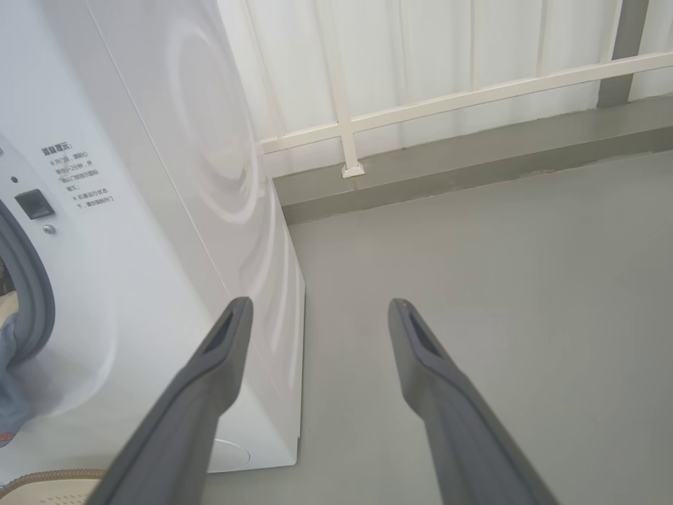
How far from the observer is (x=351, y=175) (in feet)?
3.997

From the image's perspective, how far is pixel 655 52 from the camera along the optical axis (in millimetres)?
1086

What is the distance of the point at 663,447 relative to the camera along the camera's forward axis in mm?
418

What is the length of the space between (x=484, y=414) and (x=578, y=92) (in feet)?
4.818

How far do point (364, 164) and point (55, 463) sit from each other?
1164 millimetres

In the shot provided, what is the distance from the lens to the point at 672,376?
49.2 cm

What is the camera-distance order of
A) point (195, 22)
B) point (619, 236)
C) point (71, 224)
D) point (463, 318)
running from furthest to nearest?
point (619, 236)
point (463, 318)
point (195, 22)
point (71, 224)

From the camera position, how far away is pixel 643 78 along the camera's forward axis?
1166 millimetres

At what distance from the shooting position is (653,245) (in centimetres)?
72.5

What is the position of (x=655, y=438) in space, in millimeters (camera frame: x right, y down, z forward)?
(403, 235, 428)

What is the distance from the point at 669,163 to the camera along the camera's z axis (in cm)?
96.6

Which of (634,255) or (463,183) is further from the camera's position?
(463,183)

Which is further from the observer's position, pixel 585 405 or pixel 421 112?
pixel 421 112

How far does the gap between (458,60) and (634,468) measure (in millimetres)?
1071

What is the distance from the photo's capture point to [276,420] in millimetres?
430

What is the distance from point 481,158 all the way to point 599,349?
0.691 metres

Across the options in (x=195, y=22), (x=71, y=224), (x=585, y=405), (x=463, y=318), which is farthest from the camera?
(x=463, y=318)

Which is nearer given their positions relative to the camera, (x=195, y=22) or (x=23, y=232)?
(x=23, y=232)

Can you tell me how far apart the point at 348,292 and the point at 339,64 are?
677mm

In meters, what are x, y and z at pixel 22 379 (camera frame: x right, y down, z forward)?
(-0.378, 0.152, 0.369)

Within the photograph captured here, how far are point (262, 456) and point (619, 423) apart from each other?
1.579 feet

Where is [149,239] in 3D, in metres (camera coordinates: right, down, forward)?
(-0.144, -0.010, 0.256)

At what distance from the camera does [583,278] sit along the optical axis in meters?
0.695
